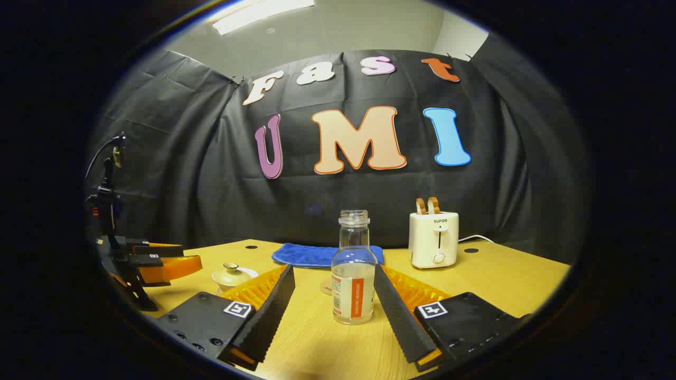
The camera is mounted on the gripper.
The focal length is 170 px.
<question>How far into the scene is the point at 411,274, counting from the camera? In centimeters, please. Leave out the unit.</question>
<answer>34.0</answer>
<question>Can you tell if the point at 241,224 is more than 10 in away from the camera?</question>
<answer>yes</answer>
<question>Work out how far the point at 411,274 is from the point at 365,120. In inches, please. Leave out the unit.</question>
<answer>24.8</answer>
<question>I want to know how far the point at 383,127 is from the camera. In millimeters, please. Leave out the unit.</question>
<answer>594</answer>
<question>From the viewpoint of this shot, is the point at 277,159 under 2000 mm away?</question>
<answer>yes</answer>
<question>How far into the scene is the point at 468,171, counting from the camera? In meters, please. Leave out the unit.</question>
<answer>0.483</answer>
